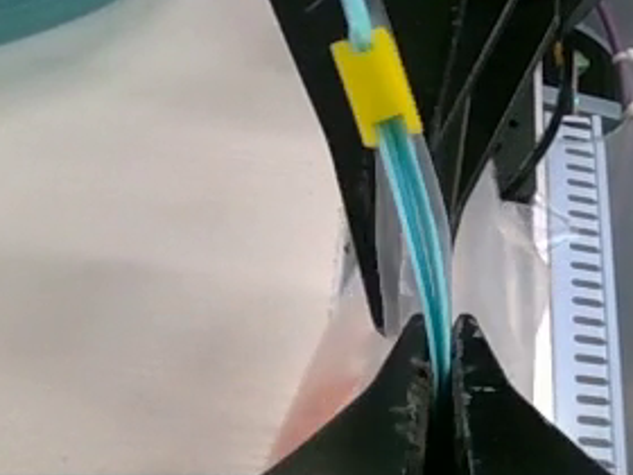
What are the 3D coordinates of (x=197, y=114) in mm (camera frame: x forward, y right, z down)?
(492, -62, -67)

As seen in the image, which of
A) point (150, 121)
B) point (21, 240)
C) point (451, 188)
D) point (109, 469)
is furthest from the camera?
point (150, 121)

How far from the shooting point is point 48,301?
1.412 feet

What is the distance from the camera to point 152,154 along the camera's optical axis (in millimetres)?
476

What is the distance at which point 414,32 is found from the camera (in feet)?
0.459

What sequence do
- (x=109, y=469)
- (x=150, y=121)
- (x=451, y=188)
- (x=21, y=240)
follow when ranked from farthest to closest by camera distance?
(x=150, y=121) → (x=21, y=240) → (x=109, y=469) → (x=451, y=188)

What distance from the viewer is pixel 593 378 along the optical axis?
454 mm

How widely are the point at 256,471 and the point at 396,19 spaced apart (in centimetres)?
30.7

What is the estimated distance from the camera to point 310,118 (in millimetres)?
503

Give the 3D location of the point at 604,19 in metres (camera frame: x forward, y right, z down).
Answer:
(0.572, 0.194, -0.147)

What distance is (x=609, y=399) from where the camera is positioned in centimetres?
45.0

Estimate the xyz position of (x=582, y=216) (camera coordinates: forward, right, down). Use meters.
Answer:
(0.501, 0.155, -0.013)

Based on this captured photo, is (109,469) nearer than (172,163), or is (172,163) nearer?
(109,469)

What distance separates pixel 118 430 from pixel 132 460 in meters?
0.015

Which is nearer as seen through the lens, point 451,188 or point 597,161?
point 451,188

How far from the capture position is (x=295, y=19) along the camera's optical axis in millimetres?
146

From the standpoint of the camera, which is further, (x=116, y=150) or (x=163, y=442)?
(x=116, y=150)

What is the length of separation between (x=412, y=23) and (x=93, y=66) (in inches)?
15.12

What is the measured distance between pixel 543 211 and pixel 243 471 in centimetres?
22.2

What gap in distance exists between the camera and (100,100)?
1.594 feet

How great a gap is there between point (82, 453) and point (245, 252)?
12.2cm

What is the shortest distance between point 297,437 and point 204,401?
4.6 centimetres

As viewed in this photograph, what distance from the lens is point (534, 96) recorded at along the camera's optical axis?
0.527 meters
